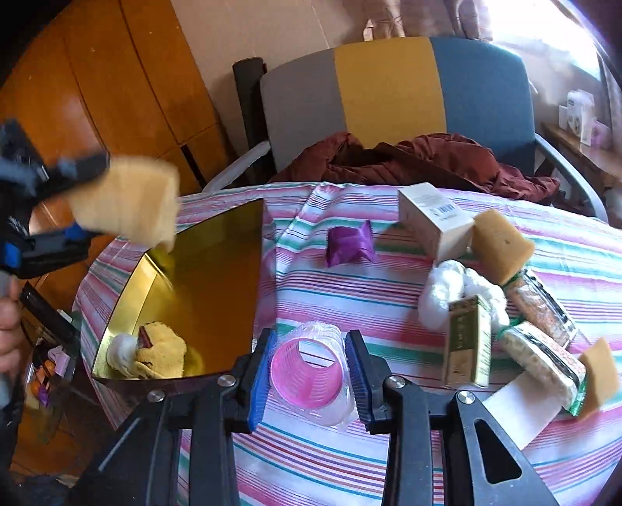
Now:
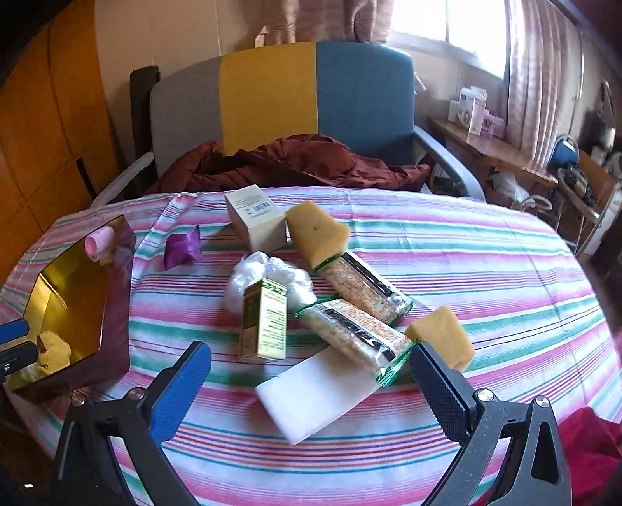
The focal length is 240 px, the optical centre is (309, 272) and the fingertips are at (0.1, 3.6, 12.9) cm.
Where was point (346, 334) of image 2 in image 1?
[546, 361]
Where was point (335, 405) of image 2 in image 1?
[527, 434]
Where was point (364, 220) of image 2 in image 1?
[528, 235]
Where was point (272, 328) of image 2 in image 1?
[484, 352]
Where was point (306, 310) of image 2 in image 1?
[505, 333]
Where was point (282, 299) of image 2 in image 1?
[489, 319]
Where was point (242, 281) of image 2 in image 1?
[443, 293]
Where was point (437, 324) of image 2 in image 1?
[600, 355]
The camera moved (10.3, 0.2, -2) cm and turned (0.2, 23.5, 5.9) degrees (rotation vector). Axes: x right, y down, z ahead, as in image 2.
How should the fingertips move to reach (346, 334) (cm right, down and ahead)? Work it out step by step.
Same point in image 1: (546, 361)
Lens distortion: too large to triangulate
Depth by eye ≈ 19.1 cm
Right of the camera = (x - centre x) × depth / focal length = (346 - 309) × 19.1 / 240 = 2.9 cm
Down from the camera = (y - centre y) × depth / focal length = (334 - 272) × 19.1 / 240 = 4.9 cm
From the fingertips = (right, down, depth) - fingertips = (2.9, 4.9, 19.1) - (0.1, 3.6, 12.9) = (2.8, 1.3, 6.2) cm
Between the fingers? no
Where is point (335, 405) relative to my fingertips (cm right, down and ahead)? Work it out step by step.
Same point in image 1: (527, 434)
Lens distortion: too large to triangulate
Depth by eye ≈ 16.4 cm
Right of the camera ≈ 2.0 cm
Down from the camera ≈ 10.2 cm
From the fingertips = (right, down, depth) - fingertips = (2.0, 10.2, 16.4) - (0.1, 3.6, 12.9) = (1.9, 6.6, 3.5) cm
Between the fingers? no
